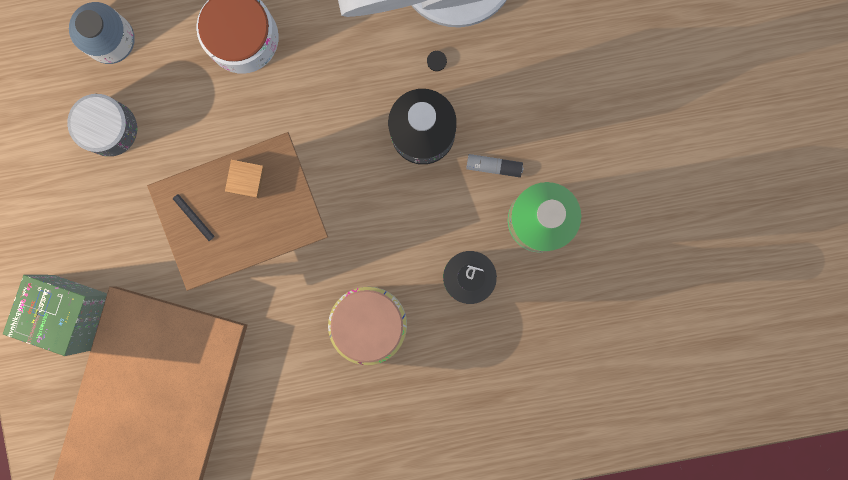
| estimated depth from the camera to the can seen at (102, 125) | 2.84 metres |
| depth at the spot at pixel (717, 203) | 2.96 metres |
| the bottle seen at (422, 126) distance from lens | 2.66 metres |
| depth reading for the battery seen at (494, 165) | 2.95 metres |
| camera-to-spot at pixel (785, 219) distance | 2.96 metres |
